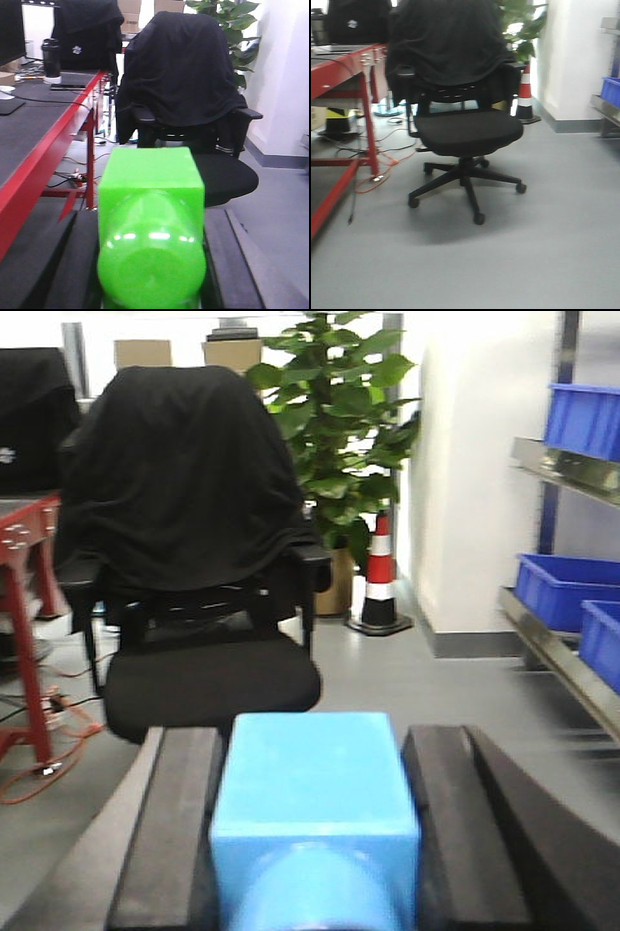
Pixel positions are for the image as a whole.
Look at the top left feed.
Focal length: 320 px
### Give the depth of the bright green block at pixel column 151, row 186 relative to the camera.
Approx. 9.1 cm

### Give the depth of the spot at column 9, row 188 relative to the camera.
Approx. 66.9 cm

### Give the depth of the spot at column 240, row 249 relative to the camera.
Approx. 8.9 cm

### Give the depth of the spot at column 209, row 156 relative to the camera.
Approx. 167.0 cm

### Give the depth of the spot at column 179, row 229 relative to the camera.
Approx. 8.3 cm

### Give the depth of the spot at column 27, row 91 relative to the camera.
Approx. 136.9 cm

